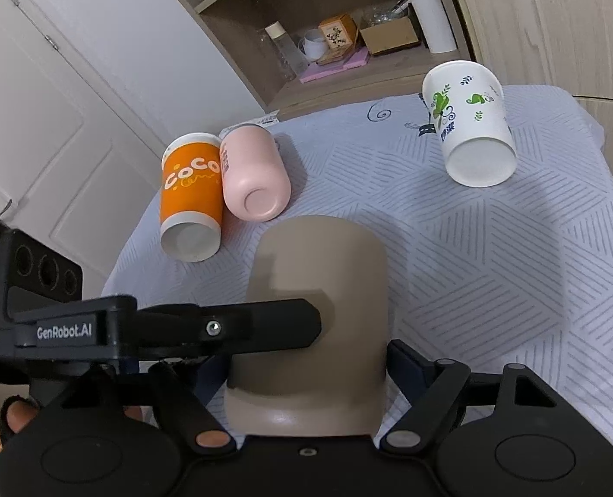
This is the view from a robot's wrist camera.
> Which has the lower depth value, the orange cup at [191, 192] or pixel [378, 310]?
pixel [378, 310]
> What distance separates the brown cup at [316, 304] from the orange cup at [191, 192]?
21.6 cm
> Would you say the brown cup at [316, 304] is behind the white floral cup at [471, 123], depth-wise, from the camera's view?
no
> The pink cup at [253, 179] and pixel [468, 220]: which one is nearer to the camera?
pixel [468, 220]
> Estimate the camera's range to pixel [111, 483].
3.6 cm
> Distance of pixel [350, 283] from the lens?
12.4 cm
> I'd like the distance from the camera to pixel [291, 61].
72.5 cm
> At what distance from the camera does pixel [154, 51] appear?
98.6 cm
